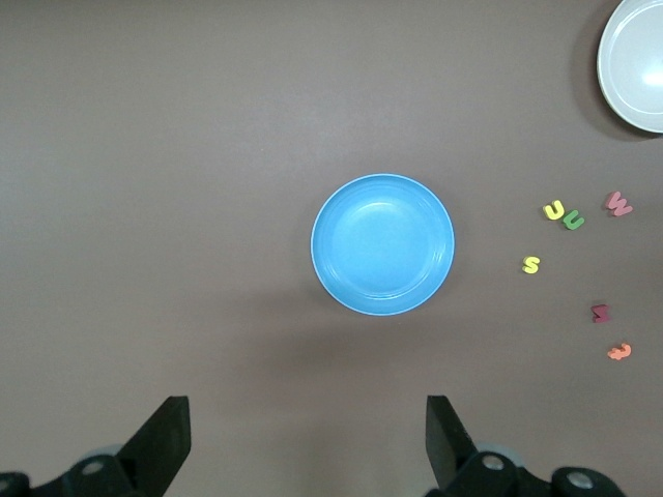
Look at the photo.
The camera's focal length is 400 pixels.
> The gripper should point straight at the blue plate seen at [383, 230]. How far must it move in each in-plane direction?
The offset is 3.1 inches to the right and 2.3 inches up.
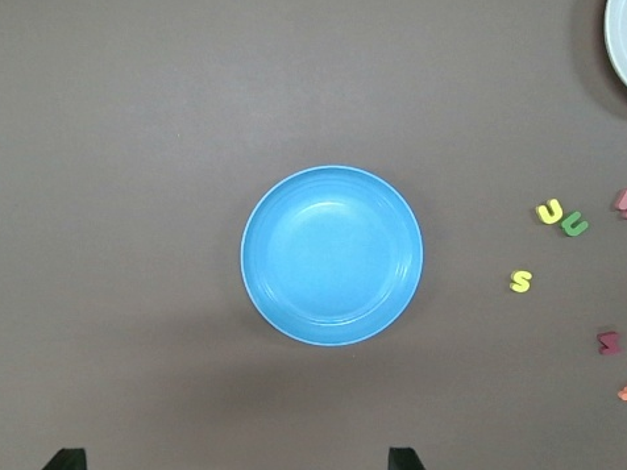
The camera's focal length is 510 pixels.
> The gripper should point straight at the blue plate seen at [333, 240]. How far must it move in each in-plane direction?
The offset is 3.1 inches to the right and 2.2 inches up.
